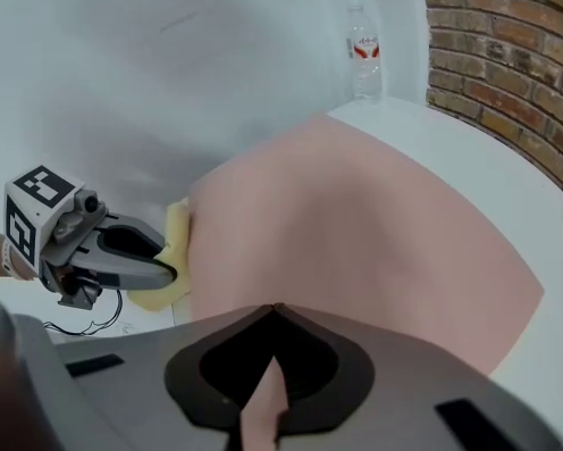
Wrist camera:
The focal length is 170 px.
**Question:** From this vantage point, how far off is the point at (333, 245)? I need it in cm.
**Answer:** 13 cm.

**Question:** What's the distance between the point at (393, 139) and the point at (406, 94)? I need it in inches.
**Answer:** 12 in.

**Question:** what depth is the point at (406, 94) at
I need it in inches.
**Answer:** 14 in.

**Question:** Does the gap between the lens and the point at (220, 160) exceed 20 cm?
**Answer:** Yes.

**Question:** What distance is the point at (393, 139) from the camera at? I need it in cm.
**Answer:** 24 cm.

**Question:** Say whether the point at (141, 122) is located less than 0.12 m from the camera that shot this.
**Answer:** No.

